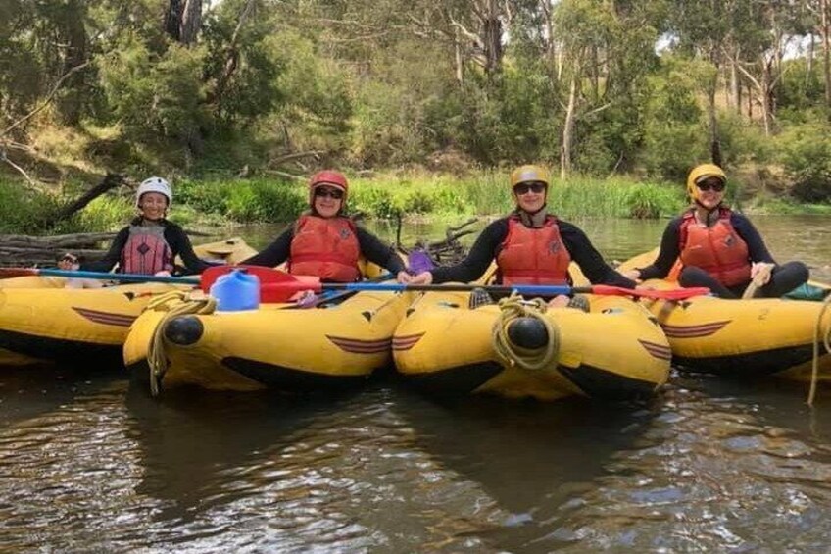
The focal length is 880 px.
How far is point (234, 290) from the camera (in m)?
4.793
